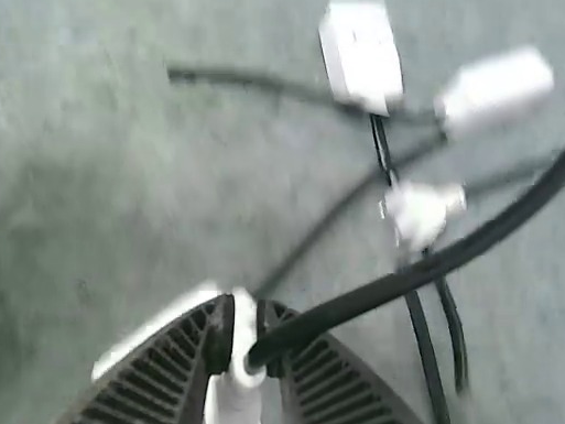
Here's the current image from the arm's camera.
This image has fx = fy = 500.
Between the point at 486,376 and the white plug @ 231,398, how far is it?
Close to 12.9 cm.
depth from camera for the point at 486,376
Roughly 21.1 cm.
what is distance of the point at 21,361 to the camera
It's 17.1 cm away.
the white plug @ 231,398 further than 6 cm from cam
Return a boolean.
True
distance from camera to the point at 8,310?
Approximately 17.7 cm.
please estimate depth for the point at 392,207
Roughly 23.5 cm.
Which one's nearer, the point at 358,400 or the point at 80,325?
That would be the point at 358,400.
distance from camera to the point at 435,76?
It's roughly 28.9 cm from the lens.
